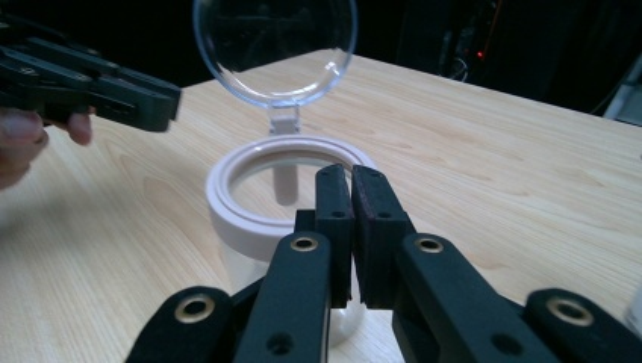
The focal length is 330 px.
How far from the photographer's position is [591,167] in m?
0.318

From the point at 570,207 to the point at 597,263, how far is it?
0.199 ft

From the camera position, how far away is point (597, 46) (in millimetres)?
1321

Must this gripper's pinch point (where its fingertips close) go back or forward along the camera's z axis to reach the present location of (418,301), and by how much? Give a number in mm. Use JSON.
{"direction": "back", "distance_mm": 52}

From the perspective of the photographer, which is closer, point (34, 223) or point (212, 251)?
point (212, 251)

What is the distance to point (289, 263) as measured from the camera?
2.58 inches

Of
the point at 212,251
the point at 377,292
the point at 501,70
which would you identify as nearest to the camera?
the point at 377,292

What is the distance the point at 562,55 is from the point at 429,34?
0.528 metres

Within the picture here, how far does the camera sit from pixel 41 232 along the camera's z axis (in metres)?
0.253

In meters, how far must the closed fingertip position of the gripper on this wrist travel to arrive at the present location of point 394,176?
0.205

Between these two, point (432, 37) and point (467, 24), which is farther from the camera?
point (467, 24)

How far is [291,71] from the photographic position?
170 millimetres

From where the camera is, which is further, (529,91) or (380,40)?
(529,91)

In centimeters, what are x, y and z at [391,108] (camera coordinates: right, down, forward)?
(9.5, -9.8, 43.3)

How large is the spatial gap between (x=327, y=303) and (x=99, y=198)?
0.297 meters

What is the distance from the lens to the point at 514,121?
400mm

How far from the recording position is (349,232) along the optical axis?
0.079 metres

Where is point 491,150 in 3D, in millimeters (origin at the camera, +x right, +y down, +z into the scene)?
(180, -34, 343)

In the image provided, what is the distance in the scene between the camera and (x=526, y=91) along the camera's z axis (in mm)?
1452

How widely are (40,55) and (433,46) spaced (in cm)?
156.1

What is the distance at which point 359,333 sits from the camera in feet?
0.604

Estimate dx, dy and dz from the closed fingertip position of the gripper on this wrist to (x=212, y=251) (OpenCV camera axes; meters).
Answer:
(-0.085, 0.041, 0.122)

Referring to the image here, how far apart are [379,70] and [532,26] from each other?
128.9 centimetres

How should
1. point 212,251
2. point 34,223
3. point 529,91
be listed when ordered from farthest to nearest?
1. point 529,91
2. point 34,223
3. point 212,251

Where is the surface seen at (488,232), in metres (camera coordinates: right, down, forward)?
(0.128, 0.038, 0.248)

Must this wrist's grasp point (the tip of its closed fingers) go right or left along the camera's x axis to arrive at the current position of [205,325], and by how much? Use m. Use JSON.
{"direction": "left", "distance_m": 0.027}

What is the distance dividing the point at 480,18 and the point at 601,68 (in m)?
0.603
